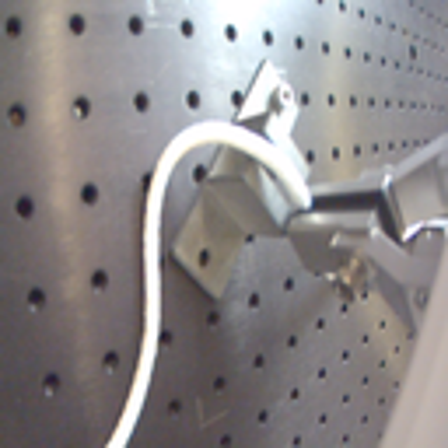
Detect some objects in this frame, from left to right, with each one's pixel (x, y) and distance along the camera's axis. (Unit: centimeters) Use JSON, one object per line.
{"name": "silver metal bracket", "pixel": [239, 197], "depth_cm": 14.9}
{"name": "white cable", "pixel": [281, 166], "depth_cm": 12.9}

